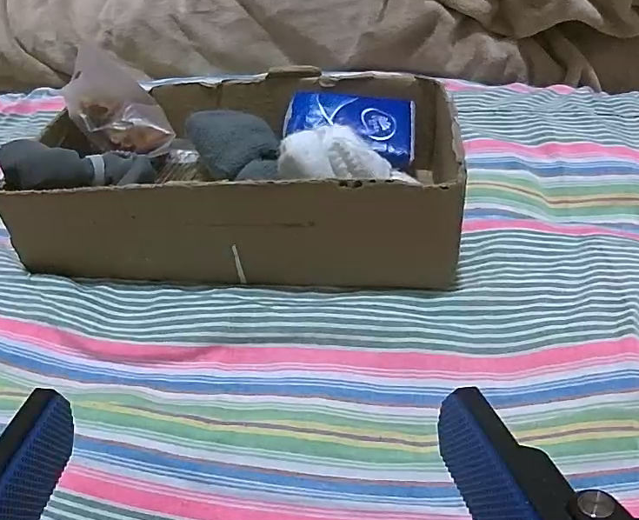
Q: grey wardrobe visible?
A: No
